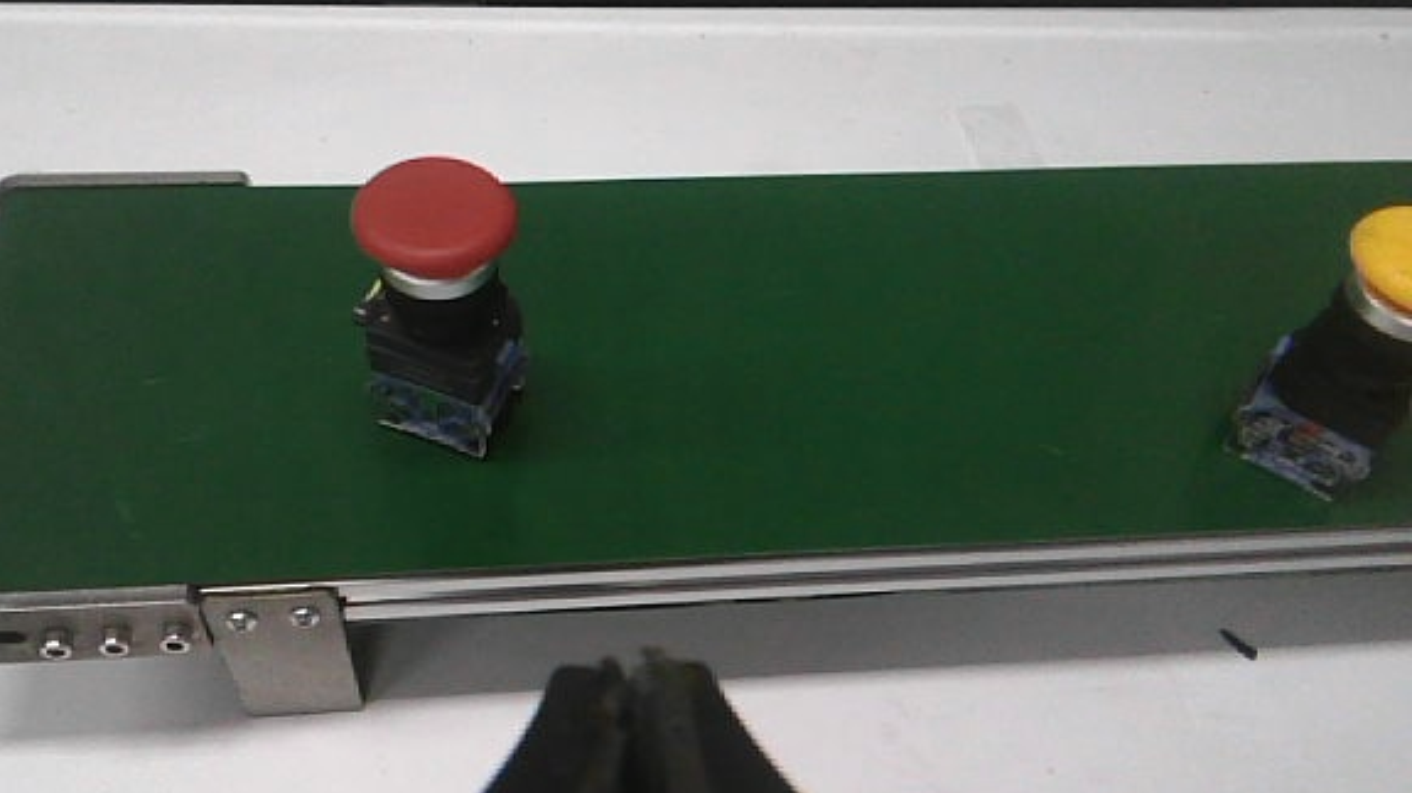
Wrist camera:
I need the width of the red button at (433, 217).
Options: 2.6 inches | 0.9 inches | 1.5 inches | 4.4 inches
1.5 inches
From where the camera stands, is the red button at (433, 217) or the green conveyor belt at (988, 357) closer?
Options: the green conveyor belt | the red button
the red button
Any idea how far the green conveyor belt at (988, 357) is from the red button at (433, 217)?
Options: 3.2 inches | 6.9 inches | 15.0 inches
6.9 inches
